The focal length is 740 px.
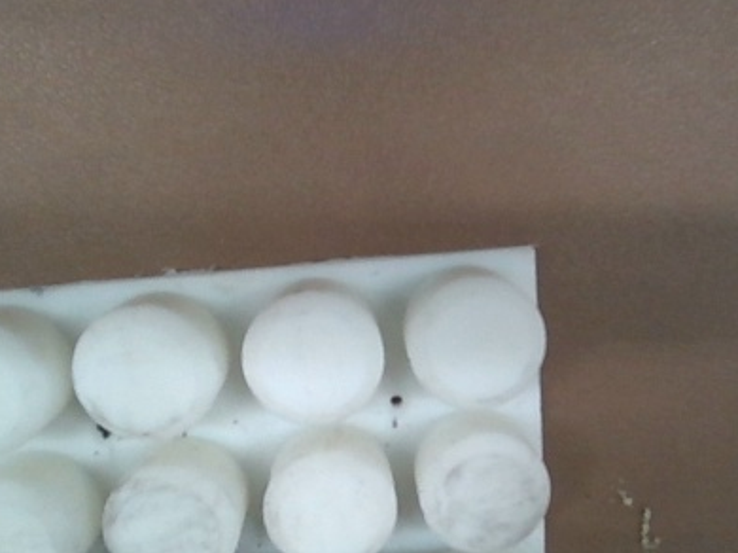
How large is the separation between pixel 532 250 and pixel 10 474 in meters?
0.117

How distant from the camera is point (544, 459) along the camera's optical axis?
0.554 feet

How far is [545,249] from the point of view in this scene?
0.161 meters

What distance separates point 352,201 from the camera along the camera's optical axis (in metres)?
0.158

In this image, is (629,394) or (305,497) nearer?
(305,497)

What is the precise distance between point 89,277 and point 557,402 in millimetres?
107

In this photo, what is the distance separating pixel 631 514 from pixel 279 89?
0.418 feet

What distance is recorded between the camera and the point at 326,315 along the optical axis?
0.464ft

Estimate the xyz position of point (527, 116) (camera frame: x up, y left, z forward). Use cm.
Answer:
(3.3, -3.3, 15.6)

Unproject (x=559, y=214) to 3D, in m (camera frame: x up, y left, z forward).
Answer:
(0.013, -0.042, 0.160)

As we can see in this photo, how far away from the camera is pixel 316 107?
15.5cm

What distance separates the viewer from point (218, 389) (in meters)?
0.146

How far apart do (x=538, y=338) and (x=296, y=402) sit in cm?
4.9

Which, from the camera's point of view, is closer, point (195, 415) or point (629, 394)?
point (195, 415)

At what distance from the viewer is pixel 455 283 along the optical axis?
14.6cm

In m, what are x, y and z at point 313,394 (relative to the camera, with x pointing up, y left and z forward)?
(-0.023, 0.011, 0.141)

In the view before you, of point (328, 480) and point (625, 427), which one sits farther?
point (625, 427)

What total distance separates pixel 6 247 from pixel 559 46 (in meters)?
0.122

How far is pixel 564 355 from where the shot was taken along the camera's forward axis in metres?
0.165

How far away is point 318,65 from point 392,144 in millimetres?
22

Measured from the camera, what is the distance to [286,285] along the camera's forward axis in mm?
157
